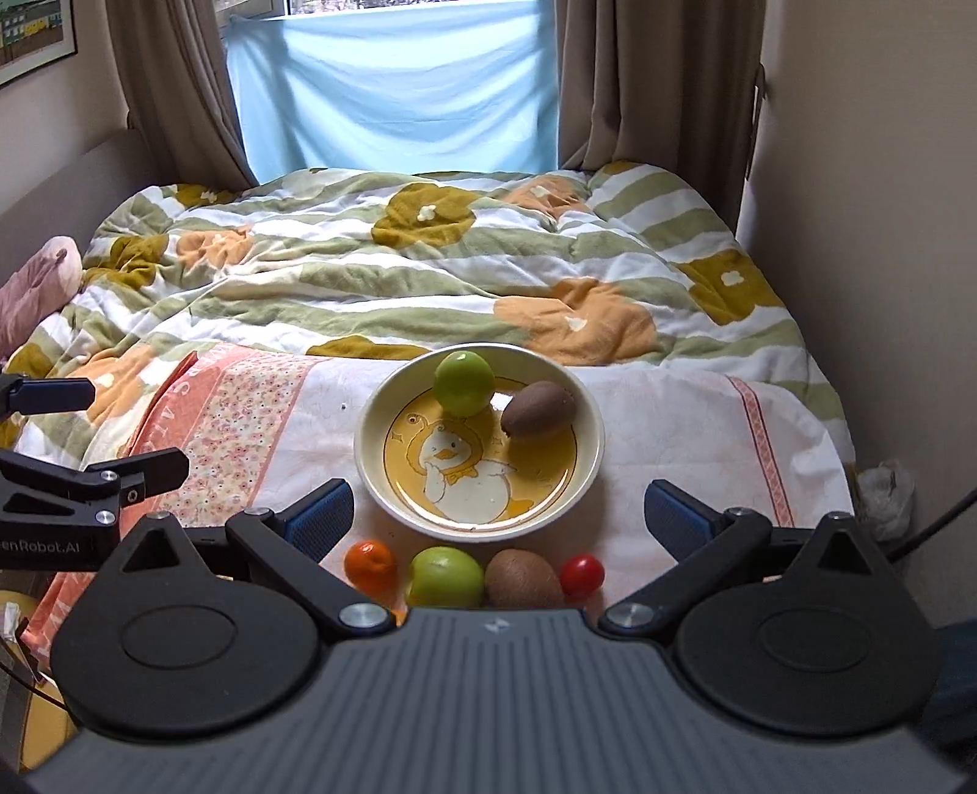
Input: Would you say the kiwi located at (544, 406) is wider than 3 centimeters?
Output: yep
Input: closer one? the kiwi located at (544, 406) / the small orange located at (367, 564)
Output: small orange
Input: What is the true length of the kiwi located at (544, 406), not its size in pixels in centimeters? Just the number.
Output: 6.2
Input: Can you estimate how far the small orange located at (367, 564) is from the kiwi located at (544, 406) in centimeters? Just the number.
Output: 18.3
